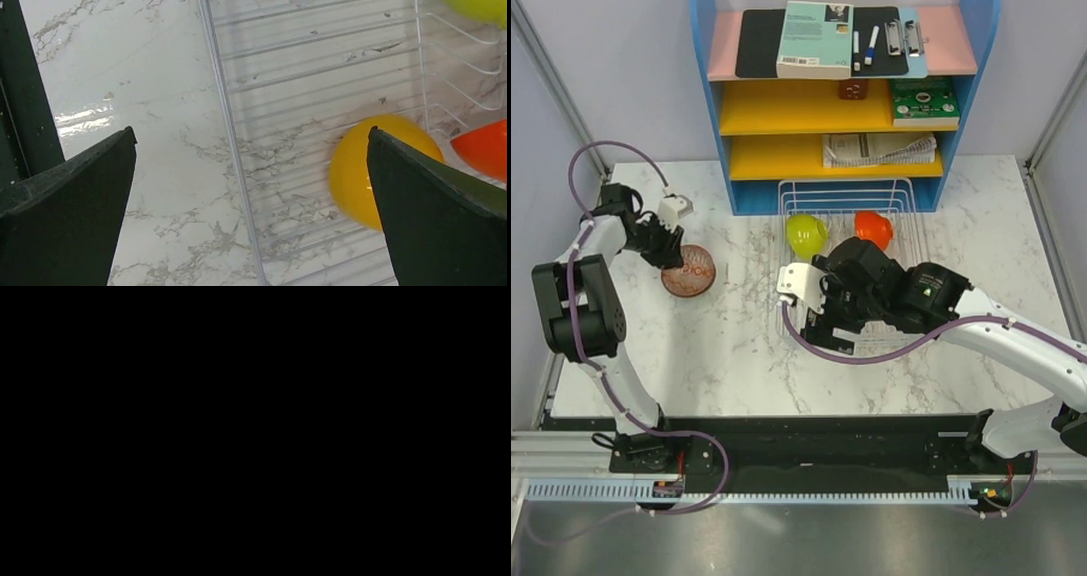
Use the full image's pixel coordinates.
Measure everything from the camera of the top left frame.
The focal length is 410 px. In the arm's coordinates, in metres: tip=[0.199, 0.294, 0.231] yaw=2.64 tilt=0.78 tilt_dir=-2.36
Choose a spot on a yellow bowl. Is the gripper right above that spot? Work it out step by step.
Yellow bowl: pixel (352, 170)
Going straight down, the gripper lands at: (184, 78)
Gap right in the image ≈ 0.136 m
Gap up in the image ≈ -0.079 m
Image right, in the arm's axes = (cos(yaw), sin(yaw)) = (cos(2.64), sin(2.64)) = (-0.877, 0.481)
Image up, in the arm's axes = (-sin(yaw), cos(yaw)) = (-0.481, -0.877)
Move = gap right × image right + gap up × image up = 0.136 × (-0.877, 0.481) + (-0.079) × (-0.481, -0.877) = (-0.081, 0.135) m
New position = tip + move = (0.199, 0.294) + (-0.081, 0.135) = (0.118, 0.429) m
Length of the move = √((-0.081)² + 0.135²) = 0.157 m
Lined up (within 0.02 m)? 0.157 ≥ 0.02, so no
